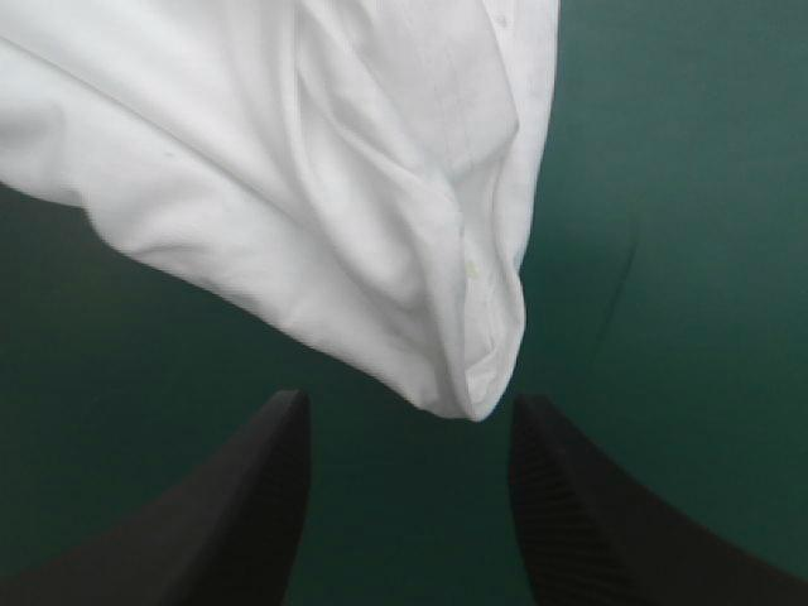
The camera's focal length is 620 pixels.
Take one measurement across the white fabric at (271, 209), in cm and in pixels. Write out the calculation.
Real size ≈ 12.8 cm
Endpoints: (86, 209), (530, 209)
Size in the image = 530 - 86 = 444 px
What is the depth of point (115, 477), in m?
0.224
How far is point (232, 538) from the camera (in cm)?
7.5
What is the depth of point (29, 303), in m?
0.213
